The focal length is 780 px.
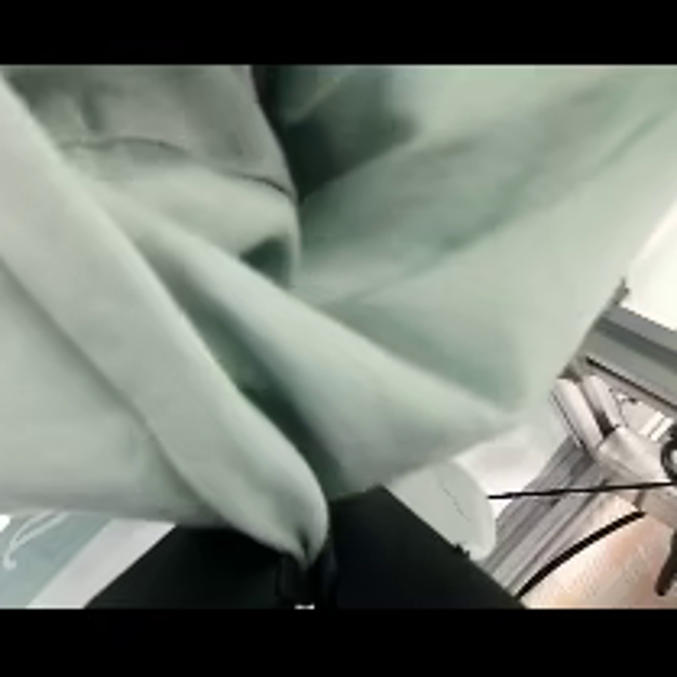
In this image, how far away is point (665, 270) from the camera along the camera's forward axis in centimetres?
36.6

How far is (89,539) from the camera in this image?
25.0 centimetres

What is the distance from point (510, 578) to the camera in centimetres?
40.2

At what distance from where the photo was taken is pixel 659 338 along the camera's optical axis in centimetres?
26.5

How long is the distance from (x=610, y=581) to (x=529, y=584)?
3.01 inches

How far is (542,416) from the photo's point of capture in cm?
36.3

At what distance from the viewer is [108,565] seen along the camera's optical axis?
25.9 cm

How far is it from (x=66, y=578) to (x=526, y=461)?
217 mm

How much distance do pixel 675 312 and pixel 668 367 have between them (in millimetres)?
140

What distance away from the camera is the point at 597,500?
1.343ft

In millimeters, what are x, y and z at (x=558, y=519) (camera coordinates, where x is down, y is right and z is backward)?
(93, 113, -402)

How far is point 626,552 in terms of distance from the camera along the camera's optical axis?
1.495 feet

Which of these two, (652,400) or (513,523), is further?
(513,523)

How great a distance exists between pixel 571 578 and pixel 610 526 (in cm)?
3.8

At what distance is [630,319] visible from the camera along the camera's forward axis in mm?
273

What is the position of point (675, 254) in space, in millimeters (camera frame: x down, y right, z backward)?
(-39, 156, -365)

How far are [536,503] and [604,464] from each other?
0.039 metres

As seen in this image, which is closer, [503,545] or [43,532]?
[43,532]

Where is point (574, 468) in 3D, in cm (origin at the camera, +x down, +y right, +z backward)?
(6.5, 11.9, -39.4)
